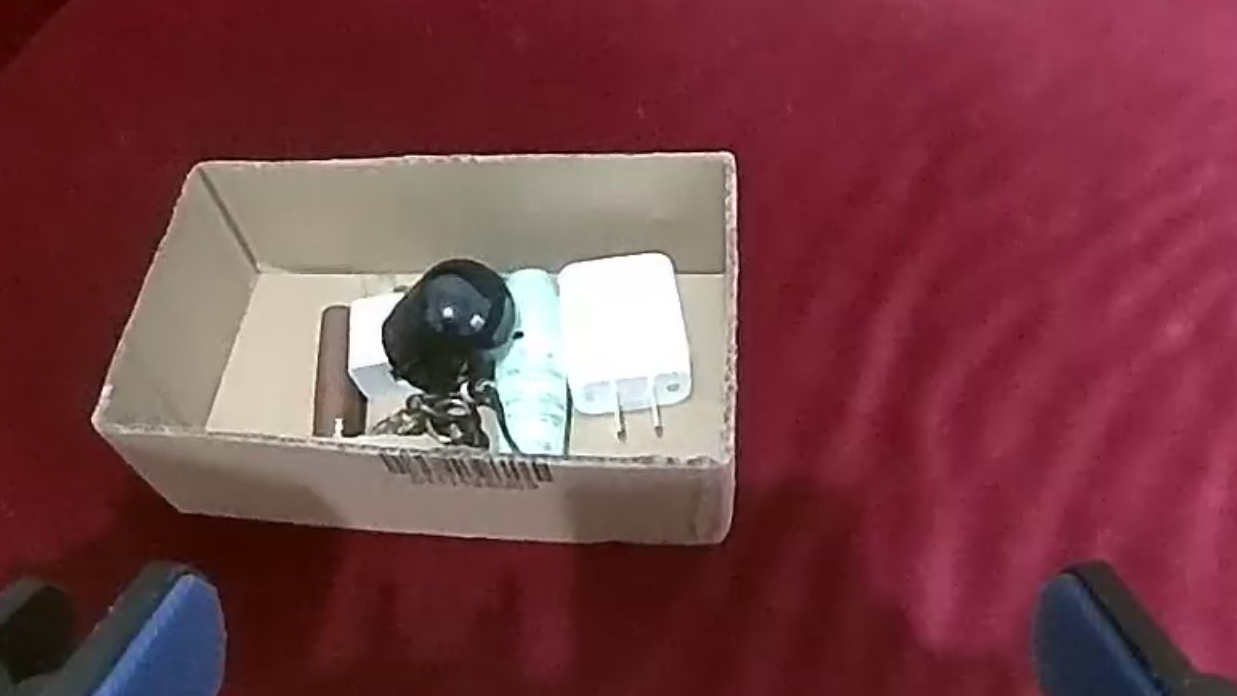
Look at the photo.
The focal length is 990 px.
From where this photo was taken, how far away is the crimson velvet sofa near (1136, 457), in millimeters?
329 mm
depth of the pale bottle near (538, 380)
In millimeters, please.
345 mm
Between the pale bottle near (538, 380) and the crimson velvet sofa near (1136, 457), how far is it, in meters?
0.222 m
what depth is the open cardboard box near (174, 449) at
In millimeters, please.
301 mm
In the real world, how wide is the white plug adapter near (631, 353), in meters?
0.044 m
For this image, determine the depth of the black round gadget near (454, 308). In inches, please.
13.1 in
